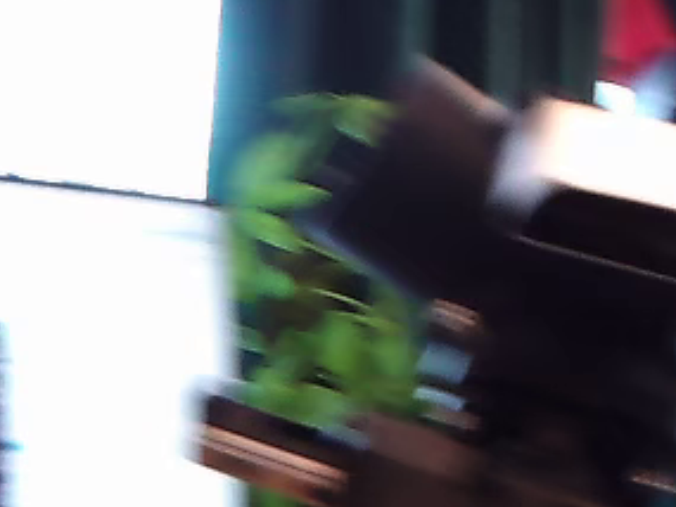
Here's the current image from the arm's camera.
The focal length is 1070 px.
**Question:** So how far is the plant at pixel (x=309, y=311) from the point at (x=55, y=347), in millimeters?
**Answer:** 306

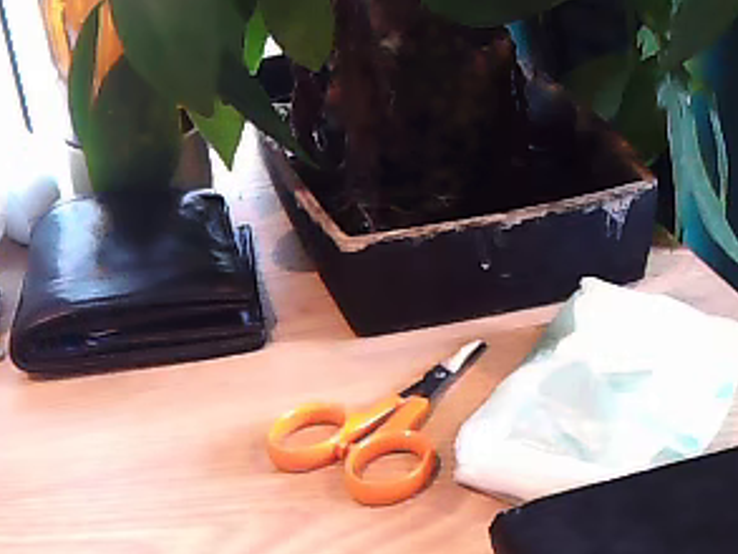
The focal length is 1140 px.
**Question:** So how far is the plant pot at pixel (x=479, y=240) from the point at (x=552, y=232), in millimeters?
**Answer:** 28

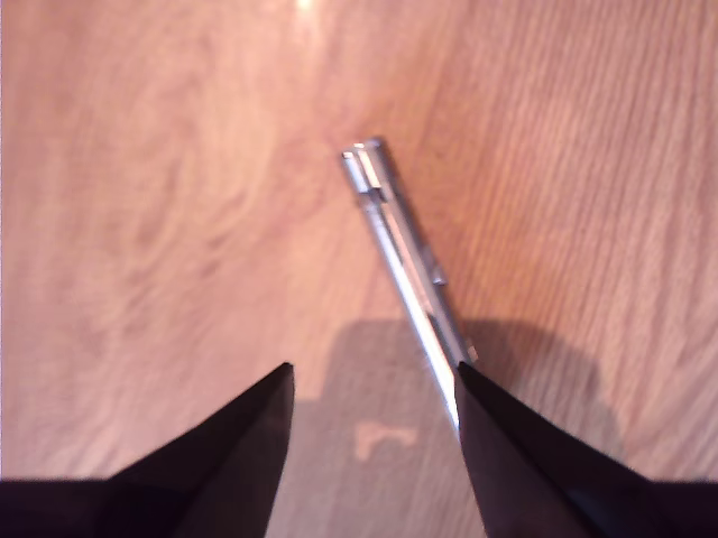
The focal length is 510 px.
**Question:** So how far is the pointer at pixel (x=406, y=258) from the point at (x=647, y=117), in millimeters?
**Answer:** 92

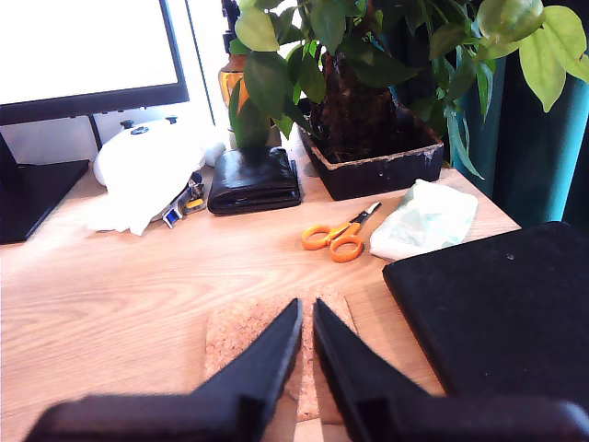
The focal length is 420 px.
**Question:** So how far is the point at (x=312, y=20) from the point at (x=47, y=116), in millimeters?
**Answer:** 263

